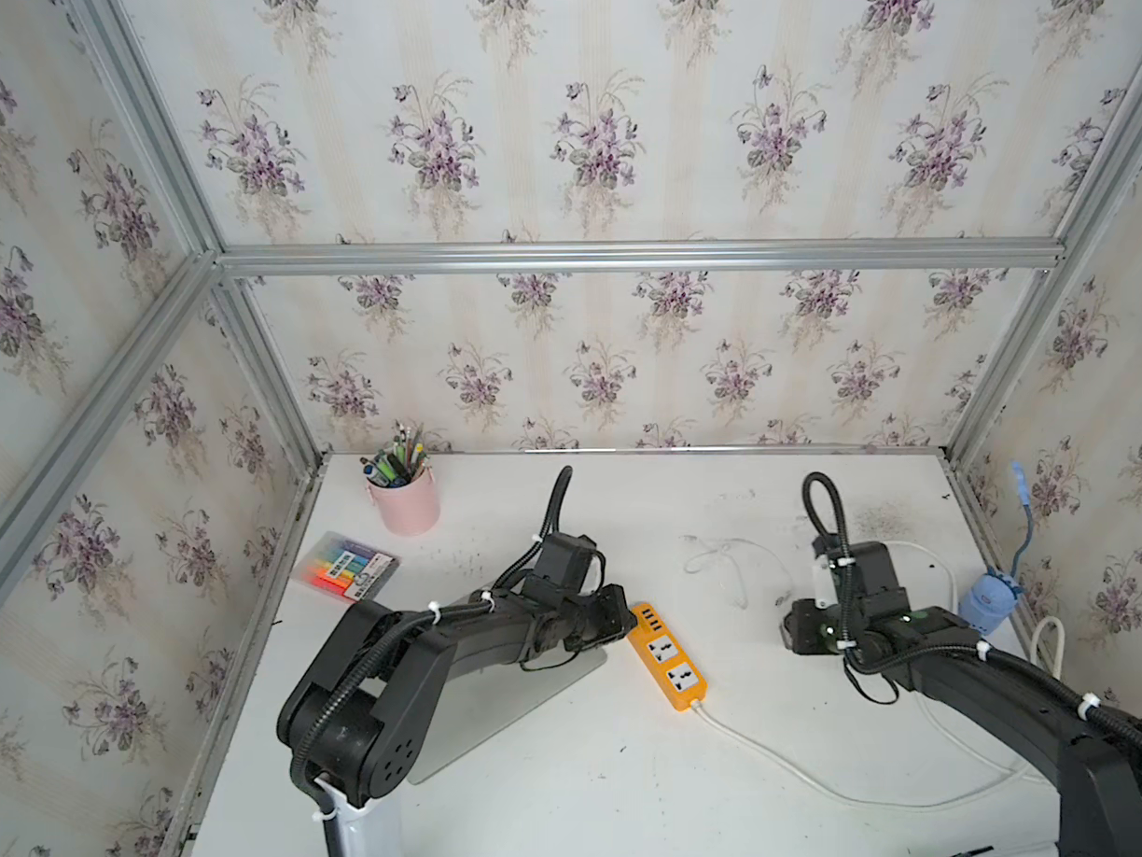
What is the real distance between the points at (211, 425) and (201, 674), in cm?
35.0
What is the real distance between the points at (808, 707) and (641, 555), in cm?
33.5
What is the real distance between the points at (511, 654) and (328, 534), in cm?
54.3
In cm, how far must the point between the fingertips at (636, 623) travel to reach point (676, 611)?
7.1
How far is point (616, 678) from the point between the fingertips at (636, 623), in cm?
8.0
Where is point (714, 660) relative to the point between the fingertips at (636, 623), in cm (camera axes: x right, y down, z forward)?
10.8, 5.1, -0.4
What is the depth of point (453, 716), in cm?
90.1
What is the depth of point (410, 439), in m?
1.035
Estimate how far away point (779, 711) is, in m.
0.913
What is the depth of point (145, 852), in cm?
81.7
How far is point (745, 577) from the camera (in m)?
1.059
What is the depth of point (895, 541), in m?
1.098
